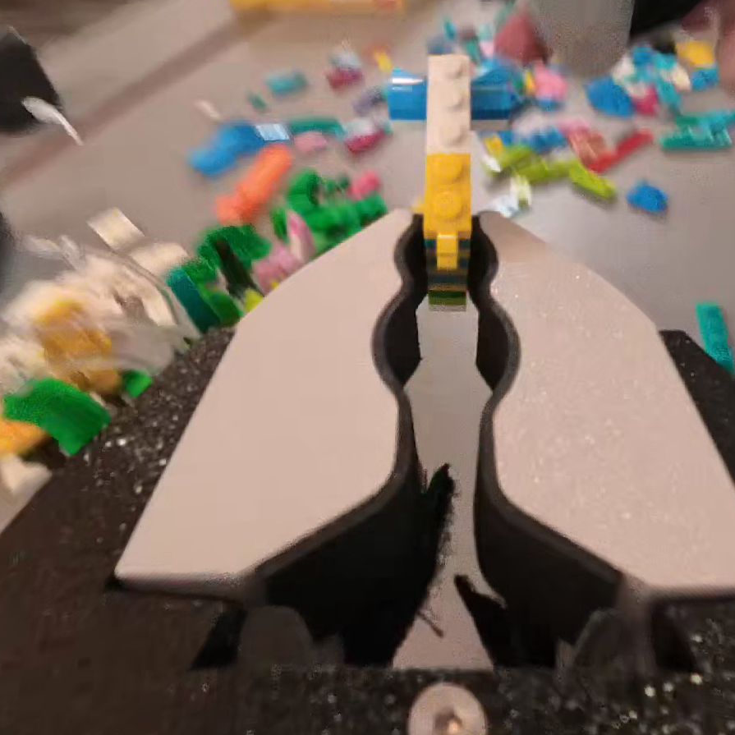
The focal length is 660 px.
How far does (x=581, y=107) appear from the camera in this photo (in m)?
0.35

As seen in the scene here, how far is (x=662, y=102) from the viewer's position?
1.078 ft

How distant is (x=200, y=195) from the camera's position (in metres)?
0.37

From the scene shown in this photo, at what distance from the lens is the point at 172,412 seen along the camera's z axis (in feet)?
0.28

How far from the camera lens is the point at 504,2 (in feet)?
1.58

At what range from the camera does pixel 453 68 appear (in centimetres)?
11.6

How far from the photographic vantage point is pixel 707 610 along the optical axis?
6.2 cm

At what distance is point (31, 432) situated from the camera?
228 mm

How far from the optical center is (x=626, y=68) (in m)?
0.36
